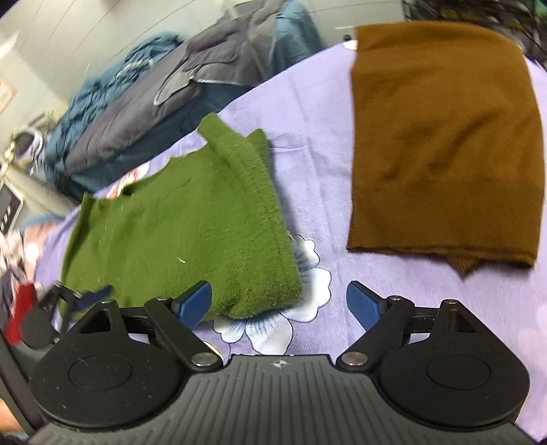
I'd like the distance from the camera to the green sweater near (178, 219). In mm, please. 279 mm.
Where along the depth axis is point (414, 160), counting from the camera? In mm, please. 182 mm.
Please verify whether the lens is less than 400 mm from point (419, 132). Yes.
which is nearer, point (465, 204) or point (170, 428) Point (170, 428).
Is point (300, 231) less than 100 mm away from where the picture was taken? No.
